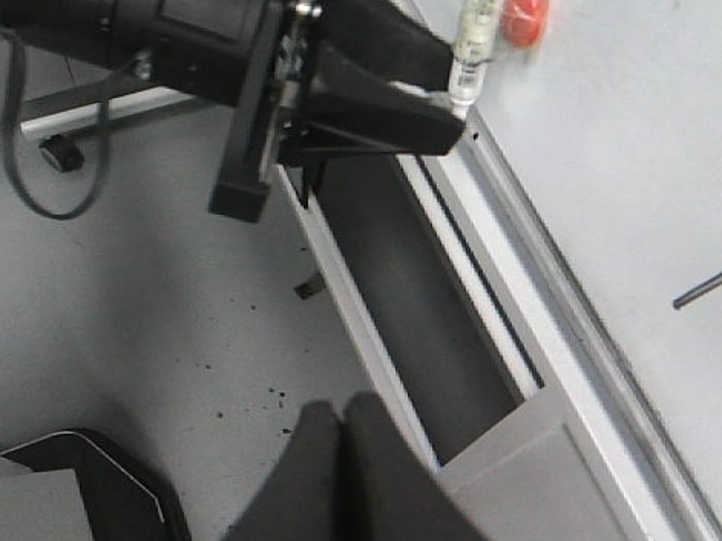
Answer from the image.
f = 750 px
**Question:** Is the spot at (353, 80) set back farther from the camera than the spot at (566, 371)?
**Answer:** No.

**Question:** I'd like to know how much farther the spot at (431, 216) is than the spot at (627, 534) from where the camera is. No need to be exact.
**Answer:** Approx. 111 millimeters.

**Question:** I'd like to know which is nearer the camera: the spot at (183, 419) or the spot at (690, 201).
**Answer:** The spot at (690, 201).

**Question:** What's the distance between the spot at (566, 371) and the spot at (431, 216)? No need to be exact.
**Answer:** Approx. 140 millimeters.

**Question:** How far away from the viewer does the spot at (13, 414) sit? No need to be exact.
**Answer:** Approx. 1118 millimeters.

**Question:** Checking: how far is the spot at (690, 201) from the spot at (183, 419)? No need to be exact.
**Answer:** Approx. 1005 millimeters.

